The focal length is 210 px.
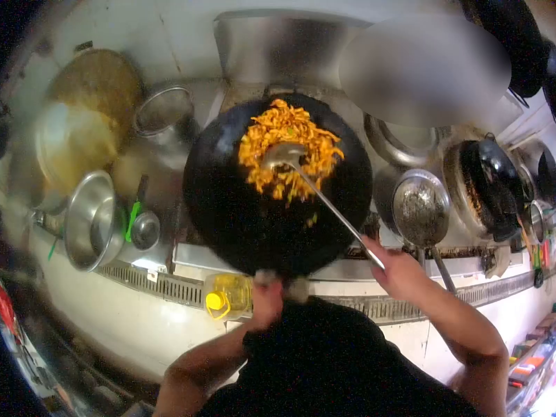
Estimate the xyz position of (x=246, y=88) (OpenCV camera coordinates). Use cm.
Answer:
(-16.7, -58.1, 91.9)

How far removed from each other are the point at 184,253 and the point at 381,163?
0.824m

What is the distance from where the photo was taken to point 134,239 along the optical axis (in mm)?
646

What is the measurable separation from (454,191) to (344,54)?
1085 millimetres

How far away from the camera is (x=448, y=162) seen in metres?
0.732

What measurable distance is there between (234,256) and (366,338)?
0.454m

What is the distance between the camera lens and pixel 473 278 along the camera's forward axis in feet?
4.142

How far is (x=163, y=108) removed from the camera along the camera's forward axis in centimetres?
68.0

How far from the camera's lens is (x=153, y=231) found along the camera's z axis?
66.9 centimetres

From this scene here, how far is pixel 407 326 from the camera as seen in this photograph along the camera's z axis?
1163 millimetres

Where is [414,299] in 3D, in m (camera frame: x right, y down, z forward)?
(0.222, 0.154, 0.278)

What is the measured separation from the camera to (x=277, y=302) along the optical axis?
409 mm

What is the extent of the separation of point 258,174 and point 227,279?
2.953 ft

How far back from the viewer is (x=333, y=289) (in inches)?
52.01

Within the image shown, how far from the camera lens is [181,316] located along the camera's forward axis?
1197 mm

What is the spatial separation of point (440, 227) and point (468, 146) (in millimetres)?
562

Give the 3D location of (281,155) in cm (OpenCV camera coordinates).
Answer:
(0.8, -13.7, 54.1)
